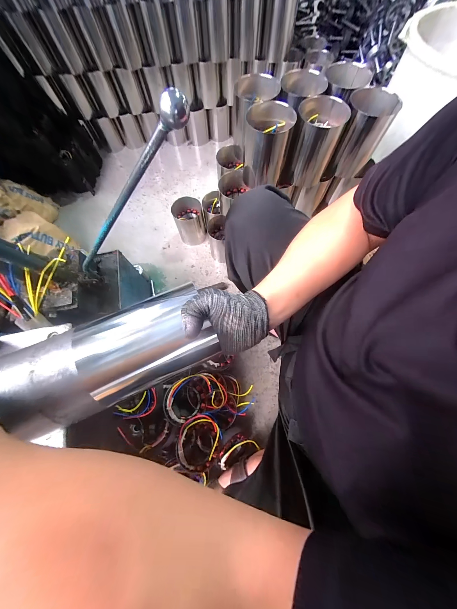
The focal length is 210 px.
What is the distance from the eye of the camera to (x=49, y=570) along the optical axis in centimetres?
8.4

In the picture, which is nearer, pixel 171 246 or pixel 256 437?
pixel 256 437

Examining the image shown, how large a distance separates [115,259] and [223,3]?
942mm

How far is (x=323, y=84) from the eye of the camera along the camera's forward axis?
1.785 ft

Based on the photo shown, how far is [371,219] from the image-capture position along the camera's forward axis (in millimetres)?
275

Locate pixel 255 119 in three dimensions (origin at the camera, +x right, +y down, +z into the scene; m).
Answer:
(0.074, -0.501, 0.562)

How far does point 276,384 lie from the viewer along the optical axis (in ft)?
2.400

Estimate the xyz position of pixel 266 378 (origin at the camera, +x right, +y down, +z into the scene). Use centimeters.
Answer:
(13.6, 26.7, 74.3)

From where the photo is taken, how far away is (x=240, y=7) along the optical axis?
2.340 ft

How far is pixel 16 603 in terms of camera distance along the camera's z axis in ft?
0.262

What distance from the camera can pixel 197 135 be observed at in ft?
3.735

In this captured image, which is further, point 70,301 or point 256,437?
point 256,437

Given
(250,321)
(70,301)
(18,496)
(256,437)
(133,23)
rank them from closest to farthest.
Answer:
(18,496) → (250,321) → (70,301) → (256,437) → (133,23)

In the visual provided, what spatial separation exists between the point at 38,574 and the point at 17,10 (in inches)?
56.88

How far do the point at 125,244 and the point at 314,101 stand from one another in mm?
839

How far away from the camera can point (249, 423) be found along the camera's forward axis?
69.7 cm

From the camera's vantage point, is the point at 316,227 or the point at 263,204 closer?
the point at 316,227

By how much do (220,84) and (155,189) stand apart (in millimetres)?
561

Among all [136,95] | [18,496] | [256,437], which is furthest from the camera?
[136,95]

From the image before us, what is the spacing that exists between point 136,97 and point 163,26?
276 millimetres

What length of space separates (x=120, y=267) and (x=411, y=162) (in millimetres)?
655

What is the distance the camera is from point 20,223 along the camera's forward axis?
75.1 cm

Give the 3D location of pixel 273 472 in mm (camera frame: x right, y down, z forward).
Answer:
(68, 253, 312)
